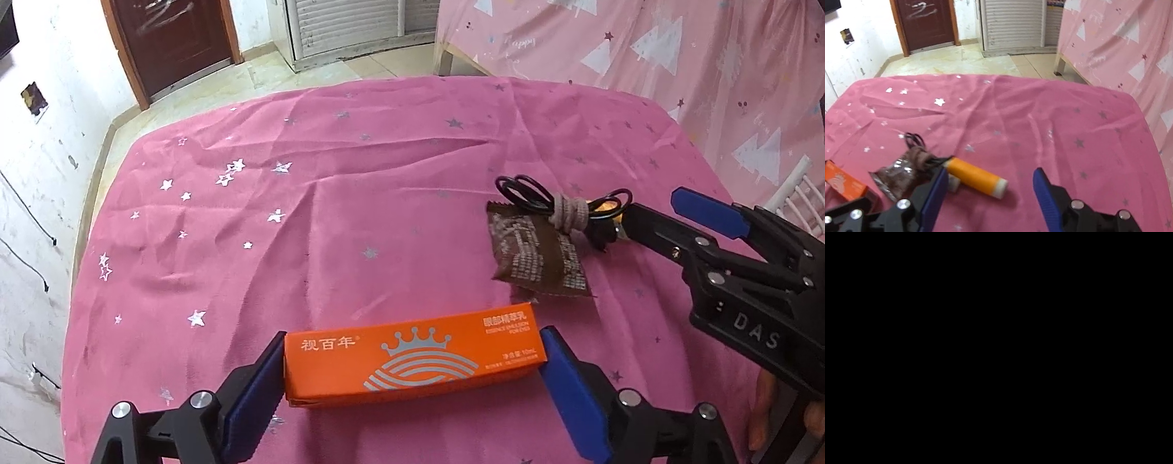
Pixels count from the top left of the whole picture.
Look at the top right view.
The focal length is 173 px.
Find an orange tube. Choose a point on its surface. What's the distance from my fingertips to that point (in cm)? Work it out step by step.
Where the fingertips would meet: at (992, 177), depth: about 12.9 cm
Orange tube: at (978, 177), depth: about 13.2 cm
Forward = object depth - fingertip depth = 13.2 - 12.9 = 0.3 cm
Right of the fingertips: about -1.1 cm
Down from the fingertips: about 0.1 cm
Total distance = sqrt(forward^2 + right^2 + down^2) = sqrt(0.3^2 + (-1.1)^2 + 0.1^2) = 1.1 cm
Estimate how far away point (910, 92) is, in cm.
24.4
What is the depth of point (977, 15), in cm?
165.9
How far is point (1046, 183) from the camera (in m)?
0.094
